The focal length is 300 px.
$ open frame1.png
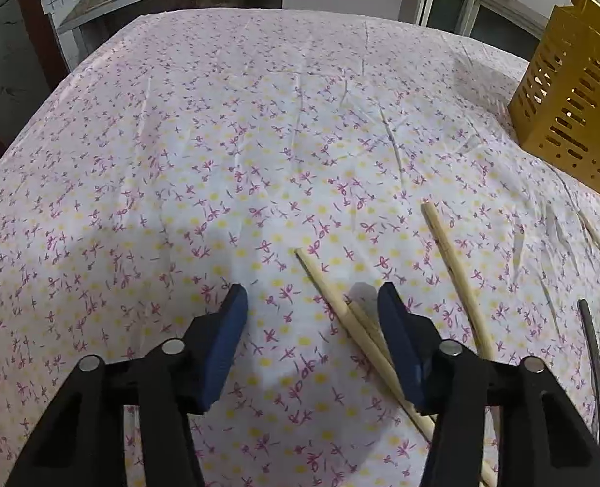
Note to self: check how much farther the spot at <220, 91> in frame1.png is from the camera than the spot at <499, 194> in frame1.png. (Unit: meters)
The front-to-back separation from the spot at <499, 194> in frame1.png back to the spot at <220, 91> in frame1.png is 0.034 m.

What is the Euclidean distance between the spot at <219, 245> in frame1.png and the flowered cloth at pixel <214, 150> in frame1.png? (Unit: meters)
In the real scene, the spot at <219, 245> in frame1.png and the flowered cloth at pixel <214, 150> in frame1.png are separated by 0.065 m, point to point.

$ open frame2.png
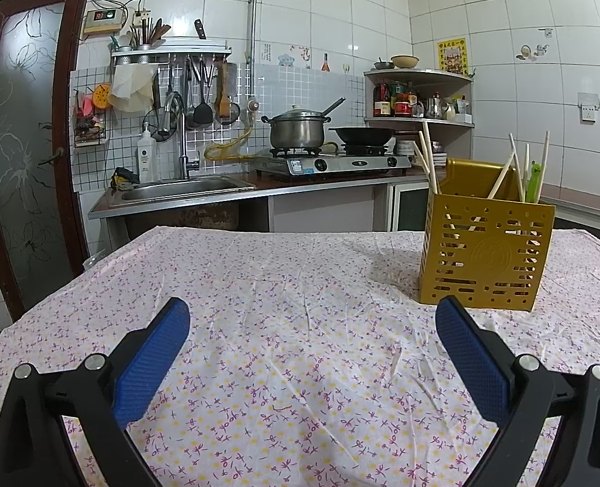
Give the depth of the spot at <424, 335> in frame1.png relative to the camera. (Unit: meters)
The camera sees the spot at <424, 335> in frame1.png at a depth of 0.083 m.

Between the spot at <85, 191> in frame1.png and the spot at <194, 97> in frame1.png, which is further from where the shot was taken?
Of the spot at <194, 97> in frame1.png and the spot at <85, 191> in frame1.png, the one with the larger depth is the spot at <194, 97> in frame1.png.

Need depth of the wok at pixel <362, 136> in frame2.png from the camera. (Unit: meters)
Seen from the camera, the wok at pixel <362, 136> in frame2.png lies at a depth of 1.403 m.

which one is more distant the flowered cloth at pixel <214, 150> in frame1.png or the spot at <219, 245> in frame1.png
Of the flowered cloth at pixel <214, 150> in frame1.png and the spot at <219, 245> in frame1.png, the more remote from the camera is the flowered cloth at pixel <214, 150> in frame1.png.

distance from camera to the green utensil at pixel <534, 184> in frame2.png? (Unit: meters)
Looking through the camera, the green utensil at pixel <534, 184> in frame2.png is about 0.286 m away.

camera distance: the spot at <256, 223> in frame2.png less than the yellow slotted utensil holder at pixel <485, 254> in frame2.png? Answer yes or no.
No

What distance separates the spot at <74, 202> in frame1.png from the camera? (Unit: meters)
The distance from the camera to the spot at <74, 202> in frame1.png is 0.148 m.

